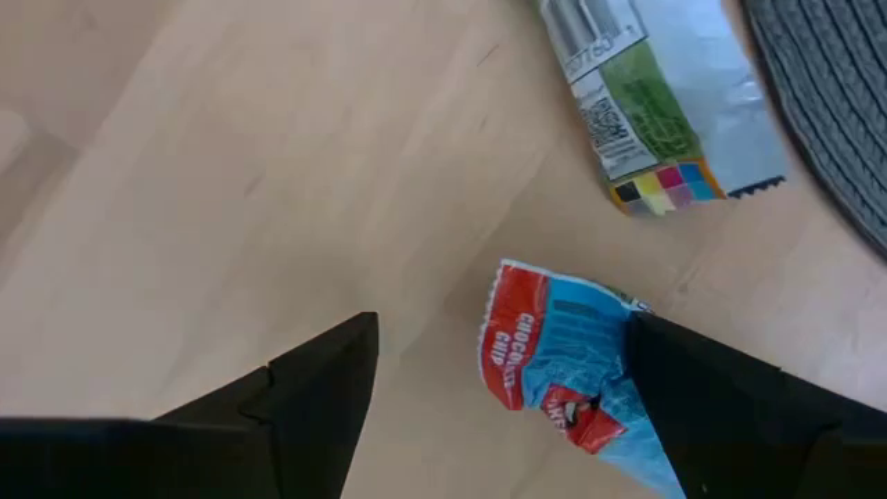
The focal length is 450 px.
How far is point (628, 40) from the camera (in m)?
0.089
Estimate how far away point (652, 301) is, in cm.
11.7
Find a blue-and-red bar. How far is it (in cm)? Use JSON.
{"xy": [556, 363], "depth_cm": 10.1}
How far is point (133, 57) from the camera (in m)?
0.105
